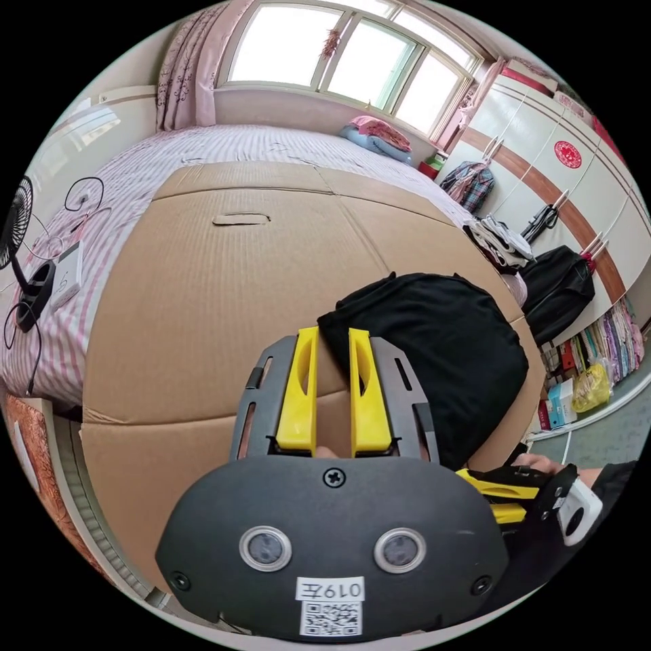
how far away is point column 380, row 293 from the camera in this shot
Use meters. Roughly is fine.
approximately 0.34 m
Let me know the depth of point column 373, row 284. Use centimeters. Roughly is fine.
approximately 36 cm
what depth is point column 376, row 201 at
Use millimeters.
approximately 647 mm
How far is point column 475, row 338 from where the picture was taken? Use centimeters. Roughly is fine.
approximately 38 cm
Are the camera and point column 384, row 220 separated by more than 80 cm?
no
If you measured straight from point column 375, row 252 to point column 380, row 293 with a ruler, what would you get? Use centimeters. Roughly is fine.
approximately 16 cm
